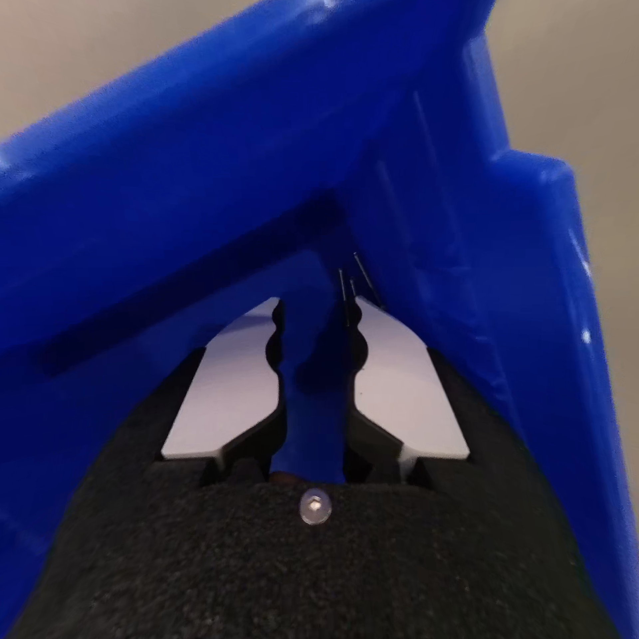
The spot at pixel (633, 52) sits 0.132 m from the camera.
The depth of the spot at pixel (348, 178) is 0.114 m.
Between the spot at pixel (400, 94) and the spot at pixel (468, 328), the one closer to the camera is the spot at pixel (400, 94).
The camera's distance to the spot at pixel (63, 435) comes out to 0.142 m.
